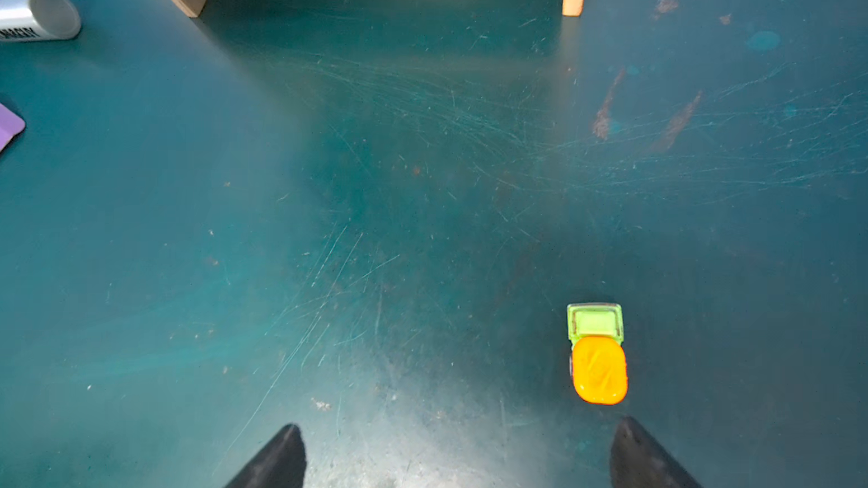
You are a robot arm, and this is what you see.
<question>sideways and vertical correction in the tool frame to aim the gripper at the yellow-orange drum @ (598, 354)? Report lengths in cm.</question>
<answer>7.7 cm to the right; 5.1 cm down</answer>
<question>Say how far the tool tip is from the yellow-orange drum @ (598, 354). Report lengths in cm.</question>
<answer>roughly 12.1 cm</answer>
